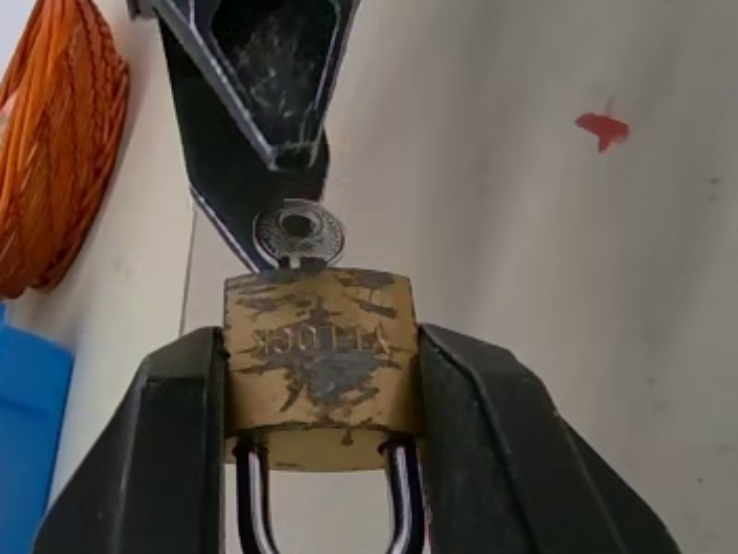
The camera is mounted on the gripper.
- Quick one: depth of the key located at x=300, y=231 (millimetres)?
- About 105 millimeters.
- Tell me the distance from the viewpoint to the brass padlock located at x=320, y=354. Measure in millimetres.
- About 91 millimeters.
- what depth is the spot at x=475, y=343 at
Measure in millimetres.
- About 94 millimeters.
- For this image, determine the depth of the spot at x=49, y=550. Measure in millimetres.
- About 62 millimeters.
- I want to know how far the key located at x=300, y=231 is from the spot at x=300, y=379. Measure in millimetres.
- About 23 millimeters.
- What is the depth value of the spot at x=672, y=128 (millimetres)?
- About 161 millimeters.
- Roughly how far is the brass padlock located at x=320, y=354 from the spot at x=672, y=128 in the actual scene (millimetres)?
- About 99 millimeters.
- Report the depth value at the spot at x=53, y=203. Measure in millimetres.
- About 490 millimeters.
